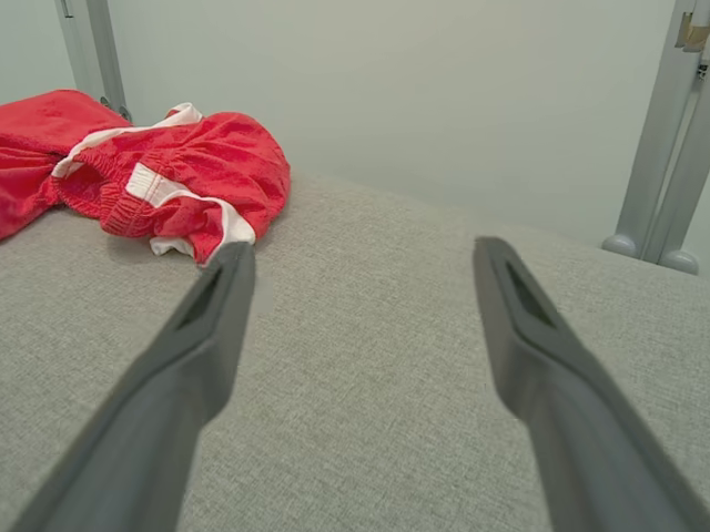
sensor-to-surface at x=285, y=528 distance (inches) = 8.7
depth of the surface at x=457, y=87 (inches) = 27.7
the surface at x=140, y=174 distance to camera (inches) = 14.2
lens-to-surface at x=74, y=38 distance (inches) = 37.7
depth at the surface at x=446, y=151 (inches) = 29.8
